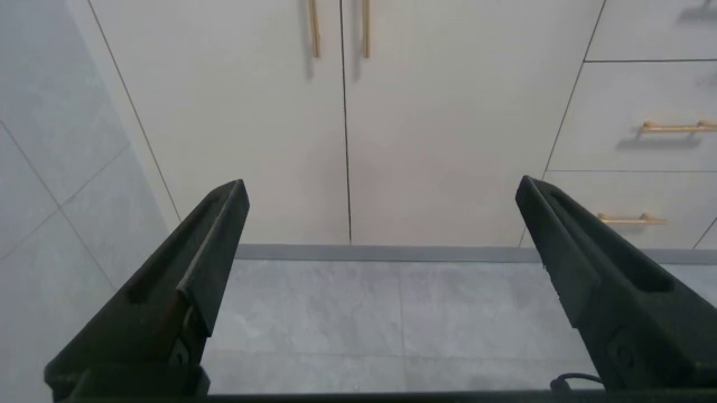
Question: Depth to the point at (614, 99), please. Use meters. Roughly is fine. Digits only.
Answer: 0.67

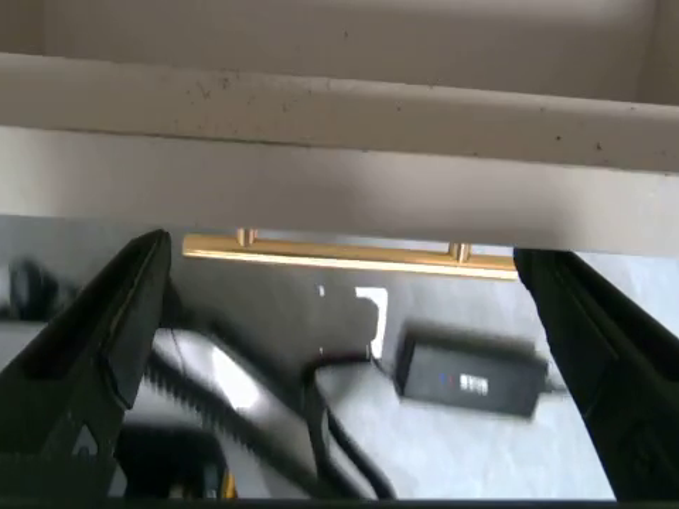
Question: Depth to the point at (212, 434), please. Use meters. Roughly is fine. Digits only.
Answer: 0.46

